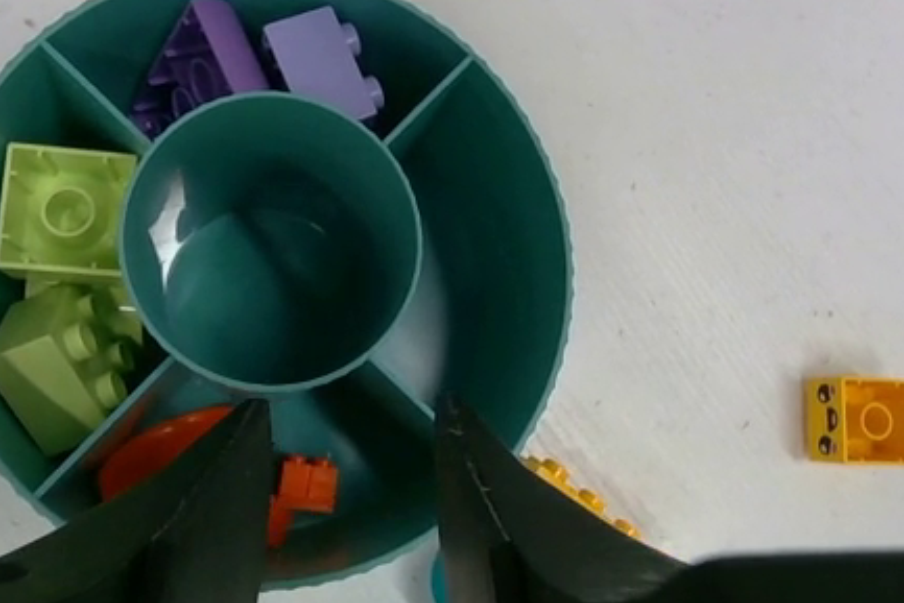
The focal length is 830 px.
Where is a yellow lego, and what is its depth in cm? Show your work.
Position in the image: (859, 418)
Edge pixels: (861, 378), (861, 462)
Size in the image = 462 − 378 = 84 px
Actual size ≈ 3.1 cm
Distance = focal length × actual size / size in the image = 830 × 3.1 / 84 = 30.6 cm
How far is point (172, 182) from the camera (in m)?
0.198
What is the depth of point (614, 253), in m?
0.314
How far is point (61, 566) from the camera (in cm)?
7.6
